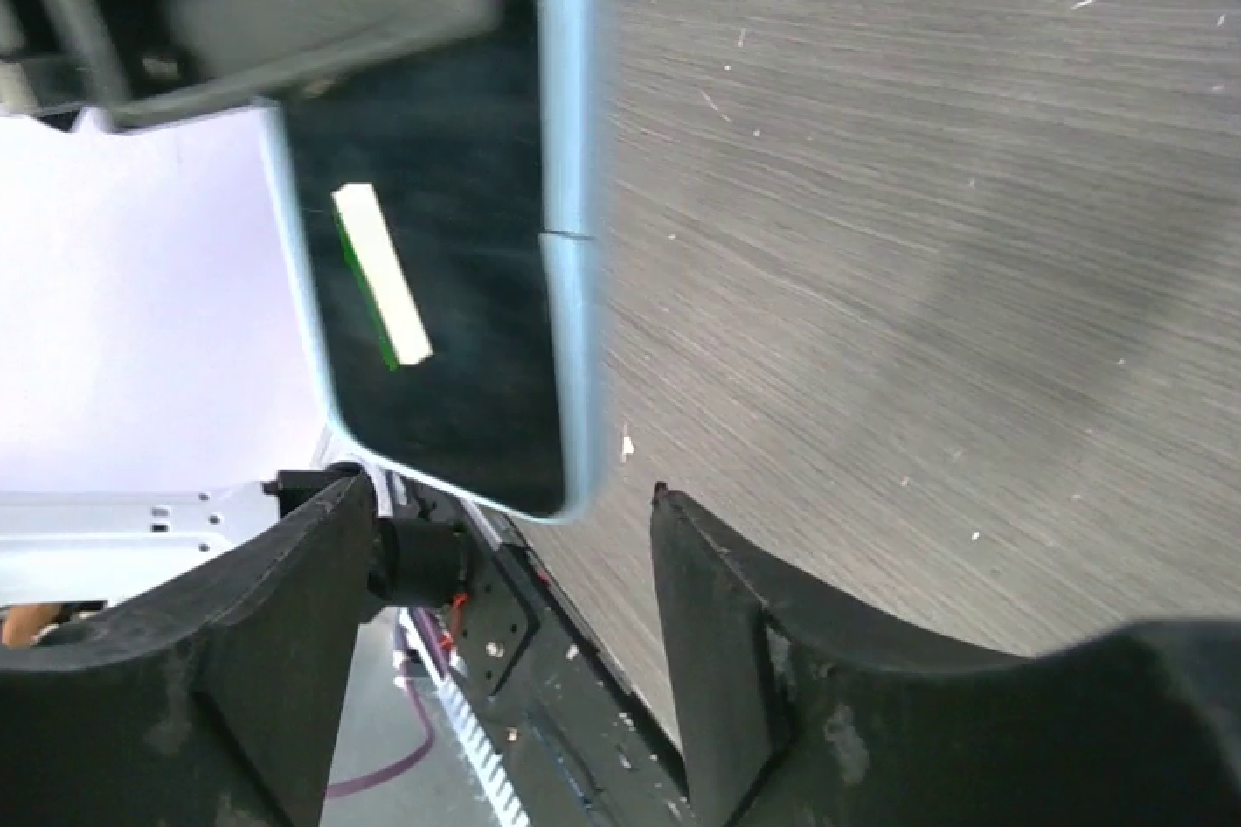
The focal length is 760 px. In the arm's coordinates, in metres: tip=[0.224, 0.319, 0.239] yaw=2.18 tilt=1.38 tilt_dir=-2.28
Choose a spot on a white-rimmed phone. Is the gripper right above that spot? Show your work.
White-rimmed phone: at (434, 158)
Where the gripper would land: (559, 511)
Offset right in the picture ≈ 0.021 m, ignoring height (the point only appears left of the landing spot because of the viewpoint)
Offset up in the picture ≈ 0.054 m
Picture right, in the arm's axes = (cos(yaw), sin(yaw)) = (cos(2.18), sin(2.18)) = (-0.572, 0.820)
Picture up, in the arm's axes = (-sin(yaw), cos(yaw)) = (-0.820, -0.572)
Move = offset right × picture right + offset up × picture up = 0.021 × (-0.572, 0.820) + 0.054 × (-0.820, -0.572) = (-0.056, -0.014) m
Goal = tip + move = (0.224, 0.319) + (-0.056, -0.014) = (0.168, 0.305) m
Distance to move = √((-0.056)² + (-0.014)²) = 0.058 m
Lined up (within 0.02 m)? 0.058 ≥ 0.02, so no
